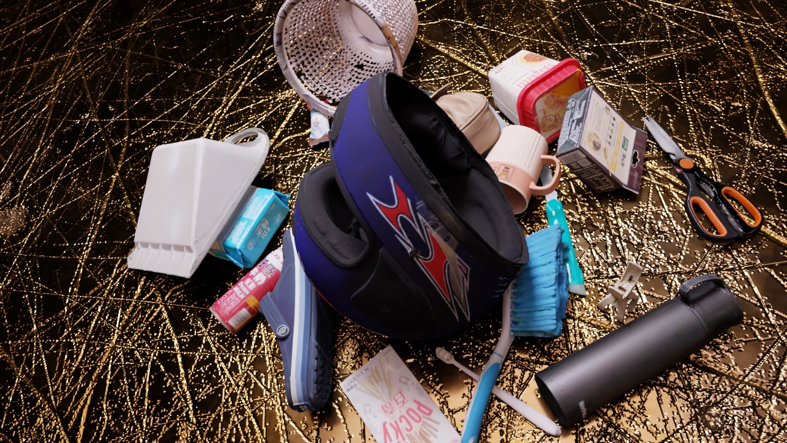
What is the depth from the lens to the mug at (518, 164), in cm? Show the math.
Edges: (509, 125), (545, 195)
Real size across the view ≈ 11.3 cm
Size in pixels = √((545 - 509)² + (195 - 125)²) = 79 px
Focal length ≈ 560 px
Distance = focal length × real size / size in pixels = 560 × 11.3 / 79 = 80.1 cm
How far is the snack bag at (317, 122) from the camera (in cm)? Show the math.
Edges: (309, 103), (311, 146)
Real size across the view ≈ 7.6 cm
Size in pixels = √((311 - 309)² + (146 - 103)²) = 43 px
Distance = focal length × real size / size in pixels = 560 × 7.6 / 43 = 99.0 cm
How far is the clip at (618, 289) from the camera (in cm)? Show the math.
Edges: (633, 261), (601, 309)
Real size across the view ≈ 7.0 cm
Size in pixels = √((633 - 601)² + (309 - 261)²) = 58 px
Distance = focal length × real size / size in pixels = 560 × 7.0 / 58 = 67.6 cm
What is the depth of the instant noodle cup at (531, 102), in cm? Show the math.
Edges: (488, 74), (564, 115)
Real size across the view ≈ 13.4 cm
Size in pixels = √((564 - 488)² + (115 - 74)²) = 86 px
Distance = focal length × real size / size in pixels = 560 × 13.4 / 86 = 87.3 cm
